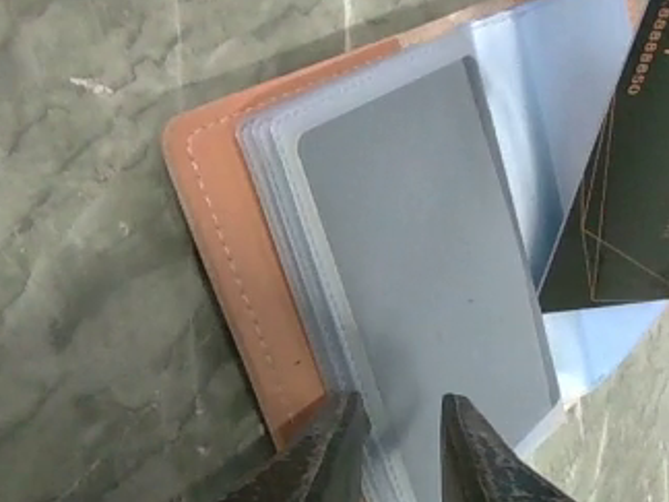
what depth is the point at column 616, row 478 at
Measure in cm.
22.8cm

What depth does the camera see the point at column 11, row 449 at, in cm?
11.9cm

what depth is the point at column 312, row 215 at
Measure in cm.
14.1cm

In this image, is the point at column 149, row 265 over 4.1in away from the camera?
yes

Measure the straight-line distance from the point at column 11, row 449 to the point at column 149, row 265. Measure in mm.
35mm

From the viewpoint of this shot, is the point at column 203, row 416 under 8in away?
yes

